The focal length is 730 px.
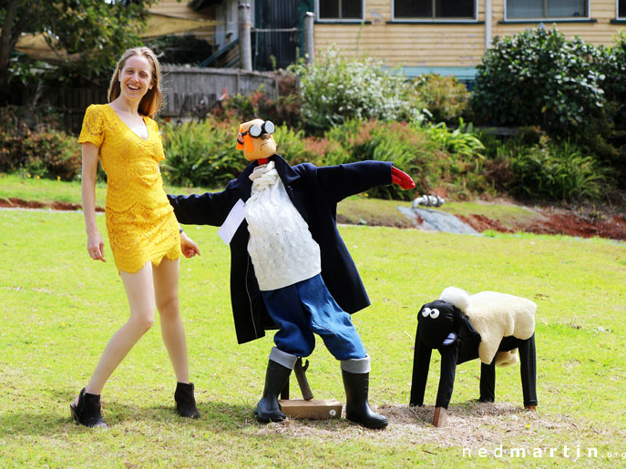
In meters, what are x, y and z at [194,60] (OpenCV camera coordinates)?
(-3.84, -5.64, 23.77)

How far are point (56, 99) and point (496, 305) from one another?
1413 cm

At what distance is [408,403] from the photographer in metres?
4.68

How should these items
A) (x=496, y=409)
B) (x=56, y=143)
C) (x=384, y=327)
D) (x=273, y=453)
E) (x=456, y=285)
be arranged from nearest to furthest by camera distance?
(x=273, y=453) → (x=496, y=409) → (x=384, y=327) → (x=456, y=285) → (x=56, y=143)

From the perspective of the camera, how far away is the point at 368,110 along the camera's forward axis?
51.6 feet

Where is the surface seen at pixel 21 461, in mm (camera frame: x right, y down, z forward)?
(-1390, 1082, 3491)

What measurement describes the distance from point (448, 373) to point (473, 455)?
0.58m

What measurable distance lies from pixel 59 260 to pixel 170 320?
437cm

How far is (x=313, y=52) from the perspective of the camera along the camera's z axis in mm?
18954

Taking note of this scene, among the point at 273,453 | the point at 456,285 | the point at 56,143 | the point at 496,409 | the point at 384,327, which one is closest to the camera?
the point at 273,453

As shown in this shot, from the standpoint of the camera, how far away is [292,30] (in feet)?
63.4

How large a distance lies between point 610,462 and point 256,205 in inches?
92.3

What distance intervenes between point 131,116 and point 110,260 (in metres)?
4.60

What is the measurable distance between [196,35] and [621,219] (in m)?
14.7

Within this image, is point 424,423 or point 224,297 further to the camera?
point 224,297

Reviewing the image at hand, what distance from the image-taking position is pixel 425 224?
11.8 meters

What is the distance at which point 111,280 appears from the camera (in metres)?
7.70

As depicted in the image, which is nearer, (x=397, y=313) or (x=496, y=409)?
(x=496, y=409)

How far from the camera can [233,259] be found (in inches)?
175

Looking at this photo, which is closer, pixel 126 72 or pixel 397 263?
pixel 126 72

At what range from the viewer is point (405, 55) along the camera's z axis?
19.5 m

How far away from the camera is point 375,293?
7.64 m

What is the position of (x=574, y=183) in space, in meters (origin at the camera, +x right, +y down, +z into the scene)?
(5.32, -1.04, 14.97)
